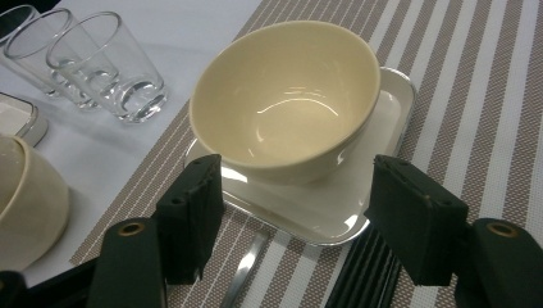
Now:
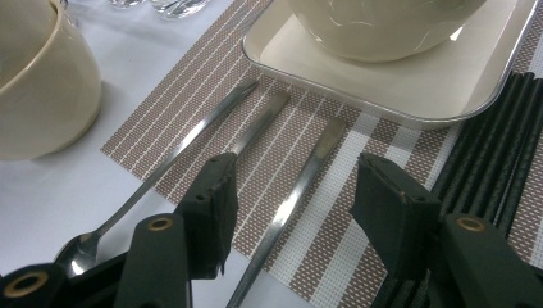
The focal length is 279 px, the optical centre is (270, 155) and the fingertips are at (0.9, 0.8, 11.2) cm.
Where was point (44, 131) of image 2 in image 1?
[15, 259]
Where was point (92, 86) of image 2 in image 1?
[60, 206]
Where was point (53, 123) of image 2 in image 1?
[23, 250]
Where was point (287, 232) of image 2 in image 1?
out of view
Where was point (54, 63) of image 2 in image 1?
[23, 205]
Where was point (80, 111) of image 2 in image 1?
[47, 232]
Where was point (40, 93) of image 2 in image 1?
[11, 232]
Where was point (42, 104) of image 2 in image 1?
[13, 240]
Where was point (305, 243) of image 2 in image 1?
out of view
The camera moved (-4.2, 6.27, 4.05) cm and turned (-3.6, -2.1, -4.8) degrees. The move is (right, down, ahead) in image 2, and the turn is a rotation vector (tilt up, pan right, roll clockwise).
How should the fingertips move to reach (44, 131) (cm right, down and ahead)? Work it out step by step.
In image 1: (15, 259)
Lens distortion: small
Without the rotation = (15, 259) rotated by (3.6, 2.1, 4.8) degrees = (31, 217)
Disparity in y = 217 - 131 = 86 px
Pixels from centre = 217 - 155 = 62 px
Depth = (focal length * move down - pixels from centre * move ahead) / disparity = (279 * 6.27 - 62 * 4.05) / 86 = (1749.33 - 251.1) / 86 = 1498.23 / 86 = 17.4 cm
Right of the camera ~ -14.3 cm
Down from the camera ~ -1.5 cm
From the fingertips = (right, down, depth) - fingertips = (-14.3, -1.5, 17.4) - (0.9, 0.8, 11.2) = (-15.2, -2.3, 6.2) cm
Between the fingers? no
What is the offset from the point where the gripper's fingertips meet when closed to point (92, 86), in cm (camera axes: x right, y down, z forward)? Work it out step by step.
In image 1: (60, 206)
Lens distortion: small
Without the rotation = (60, 206) rotated by (3.6, 2.1, 4.8) degrees = (74, 170)
Disparity in y = 170 - 86 = 84 px
Pixels from centre = 170 - 155 = 15 px
Depth = (focal length * move down - pixels from centre * move ahead) / disparity = (279 * 6.27 - 15 * 4.05) / 84 = (1749.33 - 60.75) / 84 = 1688.58 / 84 = 20.1 cm
Right of the camera = (x - centre x) * depth / focal length = (92 - 270) * 20.1 / 279 = -12.8 cm
Down from the camera = (y - centre y) * depth / focal length = (86 - 155) * 20.1 / 279 = -5.0 cm
From the fingertips = (right, down, depth) - fingertips = (-12.8, -5.0, 20.1) - (0.9, 0.8, 11.2) = (-13.7, -5.8, 8.9) cm
Between the fingers? no
